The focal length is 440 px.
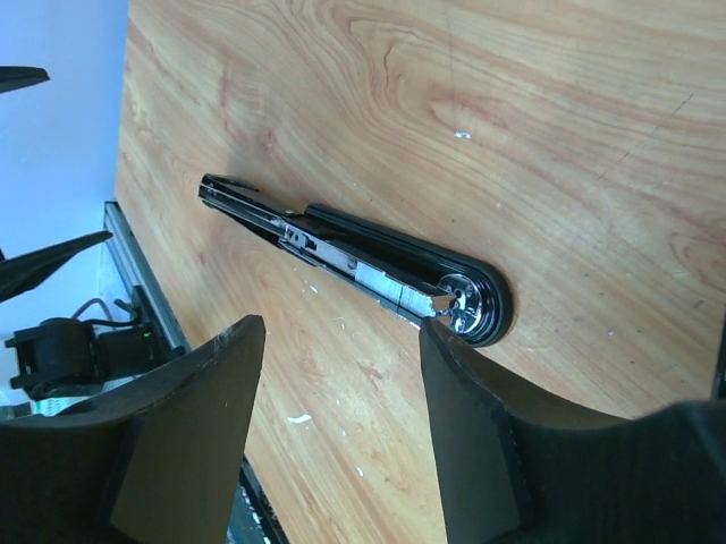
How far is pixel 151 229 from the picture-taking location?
0.582 metres

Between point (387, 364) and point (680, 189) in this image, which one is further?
point (387, 364)

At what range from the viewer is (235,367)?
0.115 metres

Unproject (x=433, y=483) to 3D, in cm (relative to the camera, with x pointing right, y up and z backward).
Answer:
(4.1, -11.8, -24.2)

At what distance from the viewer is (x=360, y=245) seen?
0.827 ft

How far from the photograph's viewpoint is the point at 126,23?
0.593 meters

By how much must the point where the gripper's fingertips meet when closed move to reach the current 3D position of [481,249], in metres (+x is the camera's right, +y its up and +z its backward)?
(0.063, 0.029, -0.058)

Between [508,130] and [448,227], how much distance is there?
5.3 cm

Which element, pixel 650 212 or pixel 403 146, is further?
pixel 403 146

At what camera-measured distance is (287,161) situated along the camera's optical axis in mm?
324

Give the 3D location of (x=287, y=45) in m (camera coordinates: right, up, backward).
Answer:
(-0.051, 0.159, -0.312)

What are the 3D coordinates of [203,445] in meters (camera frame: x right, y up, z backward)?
(-0.033, -0.038, -0.093)

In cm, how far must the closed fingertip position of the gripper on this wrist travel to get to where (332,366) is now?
16.2

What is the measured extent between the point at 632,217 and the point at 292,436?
0.954ft

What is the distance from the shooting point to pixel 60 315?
0.824 meters

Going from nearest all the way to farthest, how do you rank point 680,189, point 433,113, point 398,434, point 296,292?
1. point 680,189
2. point 433,113
3. point 398,434
4. point 296,292

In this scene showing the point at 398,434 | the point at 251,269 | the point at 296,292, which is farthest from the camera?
the point at 251,269

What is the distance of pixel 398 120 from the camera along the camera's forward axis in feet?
0.785

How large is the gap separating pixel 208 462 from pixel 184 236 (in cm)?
43.8

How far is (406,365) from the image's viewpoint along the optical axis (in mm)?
250

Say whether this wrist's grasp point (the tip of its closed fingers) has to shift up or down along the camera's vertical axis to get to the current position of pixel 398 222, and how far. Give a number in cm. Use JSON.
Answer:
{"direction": "up", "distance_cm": 4.5}

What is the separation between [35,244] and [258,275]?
0.580 metres

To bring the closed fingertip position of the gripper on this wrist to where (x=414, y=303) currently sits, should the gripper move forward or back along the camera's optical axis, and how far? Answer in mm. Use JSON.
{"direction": "forward", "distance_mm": 50}

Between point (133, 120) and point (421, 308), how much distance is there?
574 millimetres

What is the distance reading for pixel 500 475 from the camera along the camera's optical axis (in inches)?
2.67

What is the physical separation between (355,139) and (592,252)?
0.499 feet

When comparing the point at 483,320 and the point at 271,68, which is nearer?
the point at 483,320
